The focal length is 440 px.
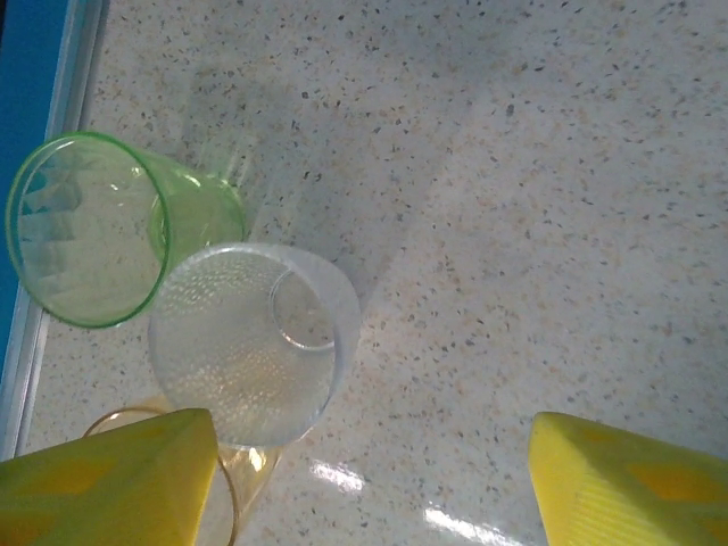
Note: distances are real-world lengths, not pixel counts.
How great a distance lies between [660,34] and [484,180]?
0.304 ft

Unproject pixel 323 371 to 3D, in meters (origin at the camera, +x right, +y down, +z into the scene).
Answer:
(-0.021, 0.051, 0.227)

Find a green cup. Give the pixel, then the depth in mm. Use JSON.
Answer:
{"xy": [85, 228], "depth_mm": 198}

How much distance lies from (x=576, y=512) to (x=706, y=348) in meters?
0.166

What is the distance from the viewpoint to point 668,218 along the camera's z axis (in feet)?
0.627

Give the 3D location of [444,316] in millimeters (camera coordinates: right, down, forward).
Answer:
(39, 22, 216)

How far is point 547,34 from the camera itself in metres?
0.195

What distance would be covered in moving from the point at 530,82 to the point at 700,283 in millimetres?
116

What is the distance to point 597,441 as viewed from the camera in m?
0.075

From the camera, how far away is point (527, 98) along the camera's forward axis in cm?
19.9

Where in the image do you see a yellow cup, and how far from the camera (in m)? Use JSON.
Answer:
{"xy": [245, 478], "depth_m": 0.184}

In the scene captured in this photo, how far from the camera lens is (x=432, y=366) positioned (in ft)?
0.720

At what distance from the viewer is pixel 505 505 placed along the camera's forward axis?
218mm

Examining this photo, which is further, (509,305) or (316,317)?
(316,317)

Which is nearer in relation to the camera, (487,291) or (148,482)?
(148,482)

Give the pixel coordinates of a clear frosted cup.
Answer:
(250, 341)

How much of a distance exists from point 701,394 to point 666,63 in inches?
5.71

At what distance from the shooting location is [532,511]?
0.707ft

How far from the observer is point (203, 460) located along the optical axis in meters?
0.089

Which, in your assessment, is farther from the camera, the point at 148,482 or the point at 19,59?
the point at 19,59
